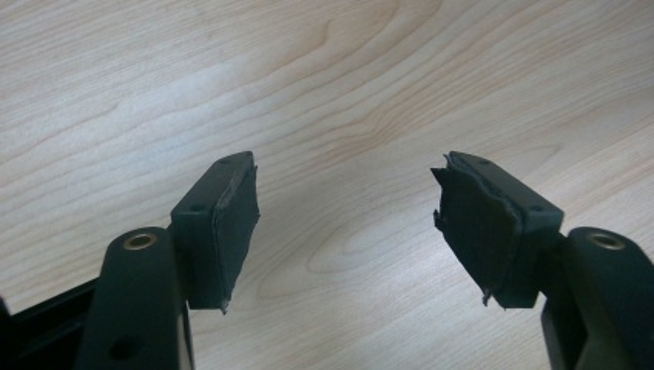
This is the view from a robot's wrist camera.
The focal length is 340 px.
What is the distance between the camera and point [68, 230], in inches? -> 7
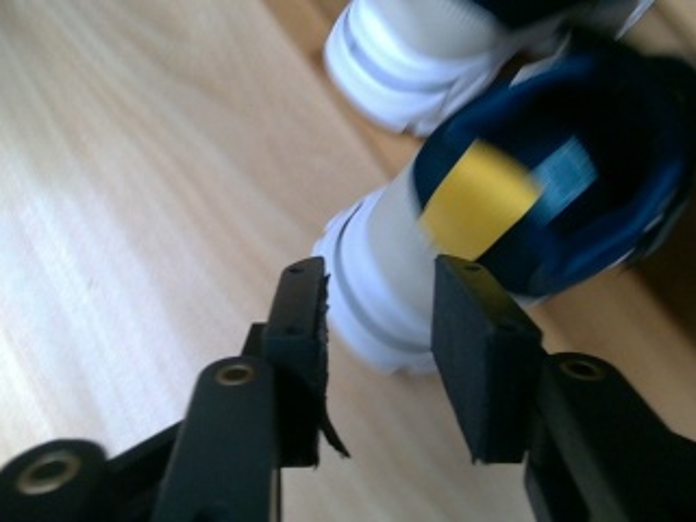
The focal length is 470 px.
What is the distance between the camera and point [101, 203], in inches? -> 9
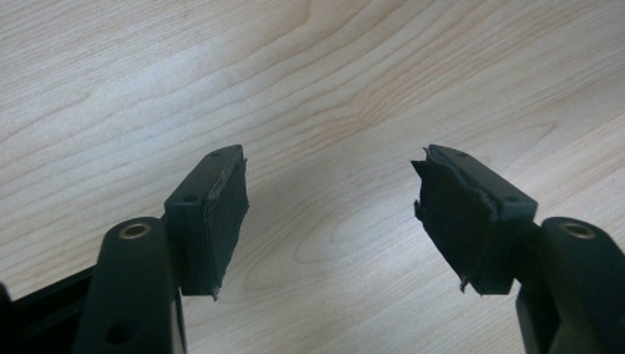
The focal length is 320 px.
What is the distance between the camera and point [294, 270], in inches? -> 7
